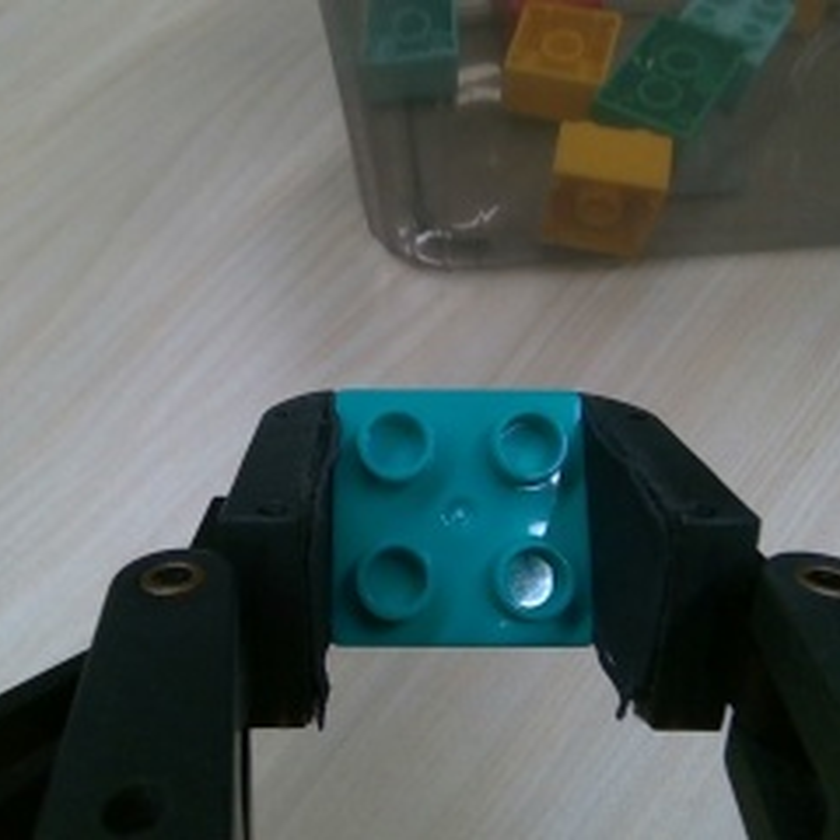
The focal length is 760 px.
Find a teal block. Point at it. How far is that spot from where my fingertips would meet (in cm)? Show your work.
Where the fingertips would meet: at (453, 471), depth: about 11.4 cm
Teal block: at (456, 474), depth: about 9.7 cm
Ahead = object depth - fingertip depth = 9.7 - 11.4 = -1.7 cm
Right of the fingertips: about -0.1 cm
Down from the fingertips: about -0.1 cm
Total distance = sqrt(ahead^2 + right^2 + down^2) = sqrt((-1.7)^2 + (-0.1)^2 + (-0.1)^2) = 1.7 cm
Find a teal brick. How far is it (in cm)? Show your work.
Position in the image: (411, 43)
Opposite edges: (365, 50), (456, 50)
Span in the image = 456 - 365 = 91 px
Real span: about 1.9 cm
Depth = focal length * real span / span in the image = 760 * 1.9 / 91 = 15.9 cm
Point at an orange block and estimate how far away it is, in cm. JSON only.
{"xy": [561, 54], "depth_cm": 15.5}
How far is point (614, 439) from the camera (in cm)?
9.1
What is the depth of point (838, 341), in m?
0.224
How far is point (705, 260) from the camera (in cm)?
23.9
